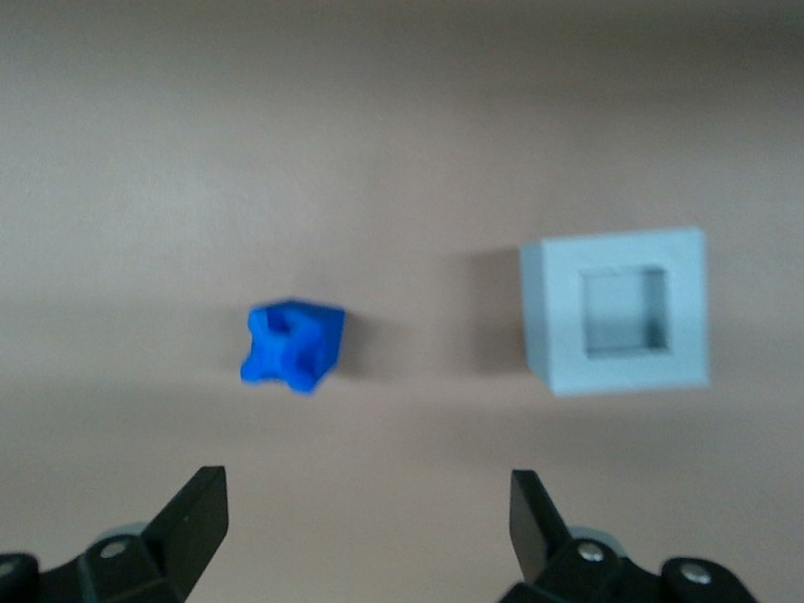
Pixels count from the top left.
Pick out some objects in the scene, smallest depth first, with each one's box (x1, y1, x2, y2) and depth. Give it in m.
blue plastic star block: [241, 299, 345, 394], 0.284 m
light blue square block: [520, 227, 709, 396], 0.292 m

